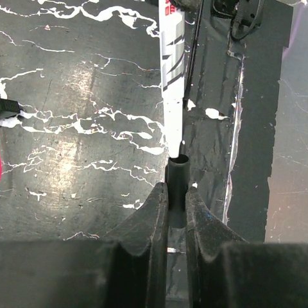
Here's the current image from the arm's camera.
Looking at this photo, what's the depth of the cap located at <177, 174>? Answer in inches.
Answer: 5.3 in, roughly.
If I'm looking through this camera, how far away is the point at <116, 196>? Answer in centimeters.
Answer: Depth: 30.4 cm.
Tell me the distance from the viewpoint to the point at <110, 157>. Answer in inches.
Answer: Roughly 12.2 in.
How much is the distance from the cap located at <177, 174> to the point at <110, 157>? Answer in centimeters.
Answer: Straight line: 18.4 cm.
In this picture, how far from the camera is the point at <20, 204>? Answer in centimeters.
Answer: It's 29.1 cm away.
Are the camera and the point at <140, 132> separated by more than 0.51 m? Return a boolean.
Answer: False
